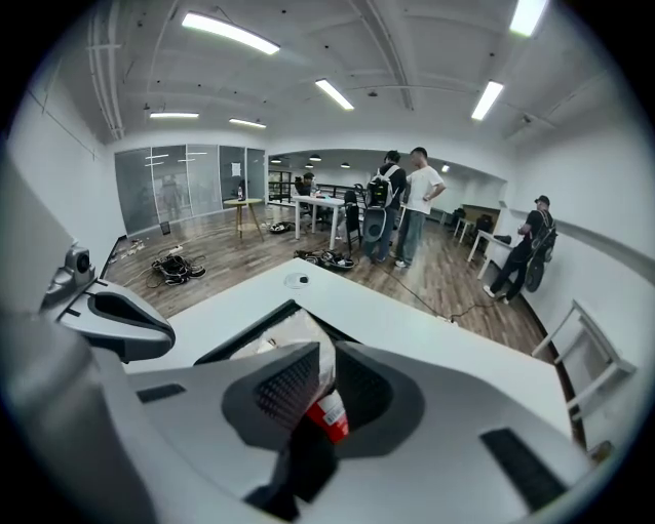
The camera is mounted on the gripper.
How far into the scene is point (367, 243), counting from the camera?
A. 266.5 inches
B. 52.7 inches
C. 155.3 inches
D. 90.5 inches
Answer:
D
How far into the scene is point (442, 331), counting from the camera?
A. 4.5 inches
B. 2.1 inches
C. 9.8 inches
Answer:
C
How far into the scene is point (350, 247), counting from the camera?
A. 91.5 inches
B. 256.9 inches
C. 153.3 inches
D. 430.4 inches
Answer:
A
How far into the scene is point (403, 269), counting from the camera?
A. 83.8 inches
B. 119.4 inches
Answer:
A
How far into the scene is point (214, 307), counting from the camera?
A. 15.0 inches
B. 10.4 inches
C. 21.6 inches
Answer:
B
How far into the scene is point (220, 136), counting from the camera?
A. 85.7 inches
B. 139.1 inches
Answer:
B
